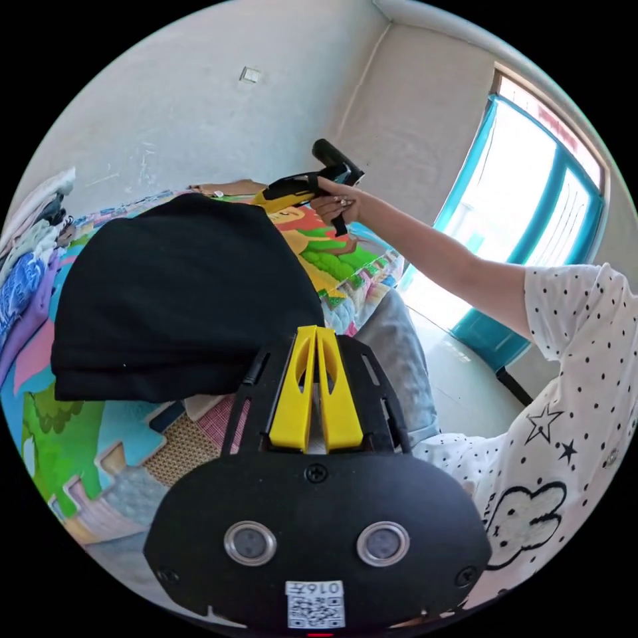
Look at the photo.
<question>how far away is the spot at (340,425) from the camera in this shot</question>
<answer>6 cm</answer>
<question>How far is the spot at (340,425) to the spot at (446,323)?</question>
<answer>259 cm</answer>
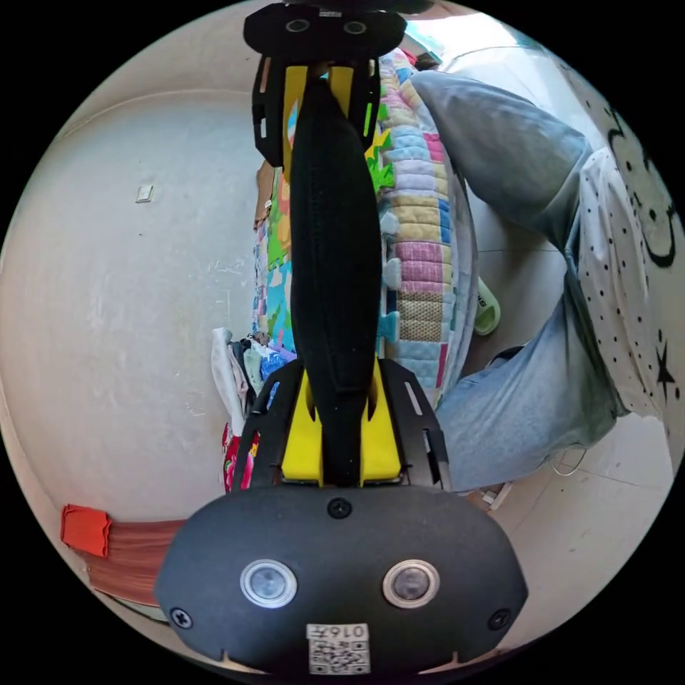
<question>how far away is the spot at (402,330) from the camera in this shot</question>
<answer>36 cm</answer>
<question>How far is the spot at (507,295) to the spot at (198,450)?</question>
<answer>216 cm</answer>
